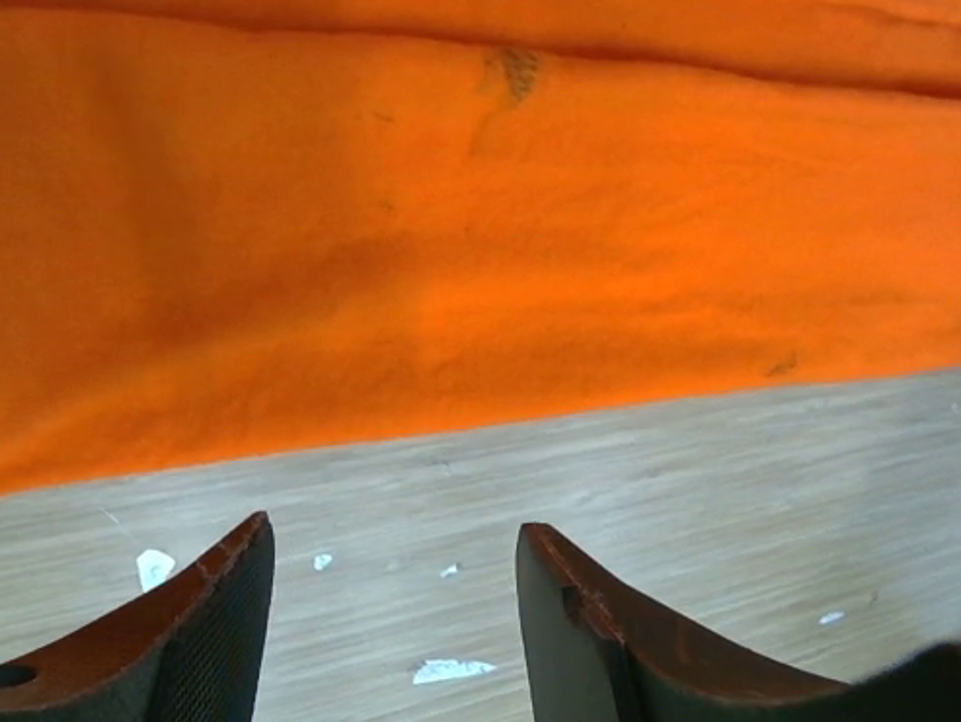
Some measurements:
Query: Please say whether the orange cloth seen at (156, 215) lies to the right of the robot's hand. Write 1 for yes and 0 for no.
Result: 0
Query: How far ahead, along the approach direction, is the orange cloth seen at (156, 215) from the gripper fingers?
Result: 4.6 cm
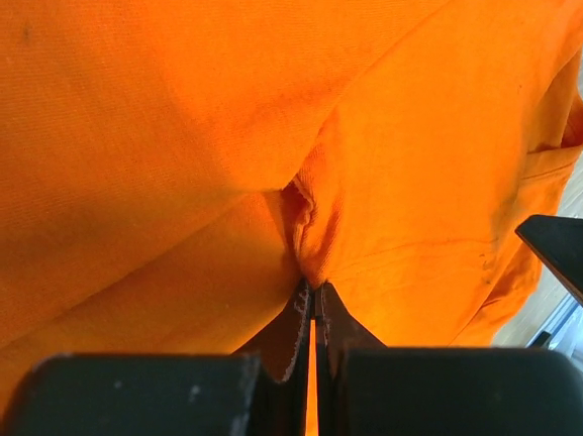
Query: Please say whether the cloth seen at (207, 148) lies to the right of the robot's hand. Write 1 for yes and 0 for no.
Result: 0
